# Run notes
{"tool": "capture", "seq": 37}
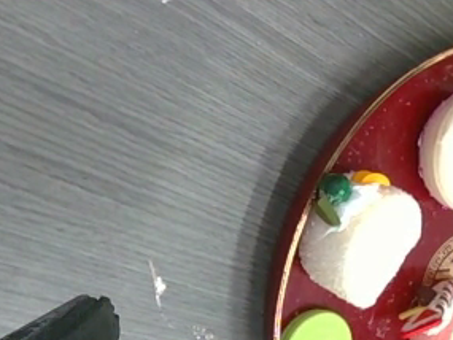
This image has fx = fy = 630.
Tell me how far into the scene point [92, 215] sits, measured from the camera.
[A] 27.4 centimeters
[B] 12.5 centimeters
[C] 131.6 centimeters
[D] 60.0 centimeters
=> A
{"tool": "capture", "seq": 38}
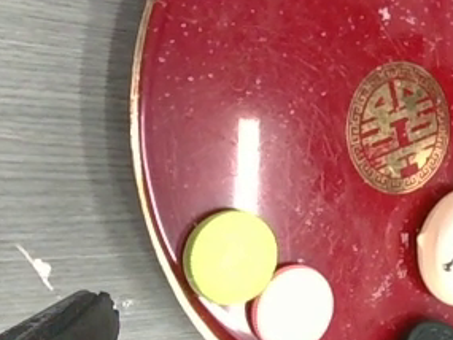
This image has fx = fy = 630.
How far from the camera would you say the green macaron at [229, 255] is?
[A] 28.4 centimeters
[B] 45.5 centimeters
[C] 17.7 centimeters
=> A
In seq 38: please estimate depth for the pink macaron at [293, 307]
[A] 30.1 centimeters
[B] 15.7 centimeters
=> A
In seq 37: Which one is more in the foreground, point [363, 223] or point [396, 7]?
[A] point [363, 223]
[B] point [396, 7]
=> A
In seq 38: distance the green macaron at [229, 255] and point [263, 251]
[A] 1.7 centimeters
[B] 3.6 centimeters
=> A
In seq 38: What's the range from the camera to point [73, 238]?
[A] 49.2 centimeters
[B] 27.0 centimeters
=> B
